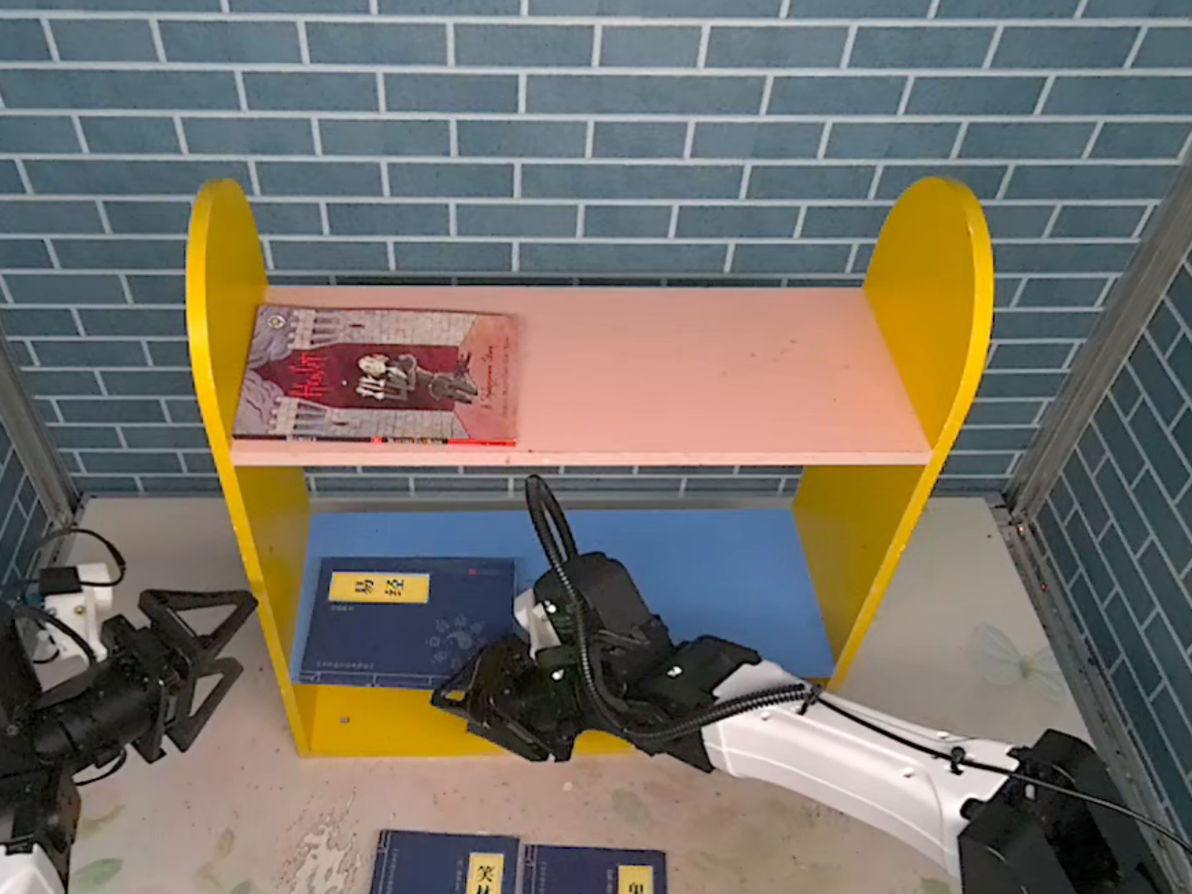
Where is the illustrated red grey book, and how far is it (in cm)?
(386, 377), 74.1 cm
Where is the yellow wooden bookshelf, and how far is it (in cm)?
(379, 447), 70.1 cm
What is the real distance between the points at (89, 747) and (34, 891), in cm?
13.5
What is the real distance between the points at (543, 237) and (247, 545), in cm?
46.9
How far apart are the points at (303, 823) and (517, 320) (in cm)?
51.1
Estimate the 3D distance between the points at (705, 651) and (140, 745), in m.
0.400
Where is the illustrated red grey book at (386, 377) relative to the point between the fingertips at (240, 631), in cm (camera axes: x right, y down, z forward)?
11.1, -18.7, -1.6
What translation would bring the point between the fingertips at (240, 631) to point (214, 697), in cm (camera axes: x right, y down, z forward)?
-2.0, 5.0, 0.2
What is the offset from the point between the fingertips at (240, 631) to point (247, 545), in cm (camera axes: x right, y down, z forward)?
0.2, -6.5, 1.2
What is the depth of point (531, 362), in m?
0.774
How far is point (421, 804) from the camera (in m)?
0.982
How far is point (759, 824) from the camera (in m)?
0.965
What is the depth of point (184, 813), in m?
0.978
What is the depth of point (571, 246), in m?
1.018
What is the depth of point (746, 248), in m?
1.027
